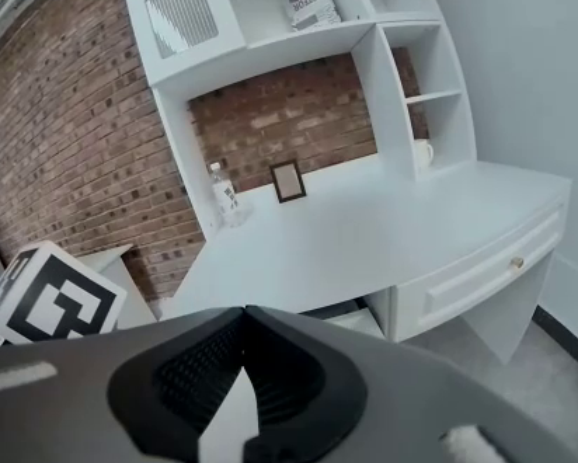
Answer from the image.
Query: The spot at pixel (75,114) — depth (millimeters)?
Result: Its depth is about 617 millimeters.
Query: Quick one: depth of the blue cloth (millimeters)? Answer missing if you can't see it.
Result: missing
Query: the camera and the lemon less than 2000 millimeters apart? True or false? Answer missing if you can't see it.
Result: missing
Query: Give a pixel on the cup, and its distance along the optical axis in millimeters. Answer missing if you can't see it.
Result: (420,149), 665 millimeters
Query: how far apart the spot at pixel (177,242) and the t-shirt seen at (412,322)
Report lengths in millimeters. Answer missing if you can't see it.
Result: missing
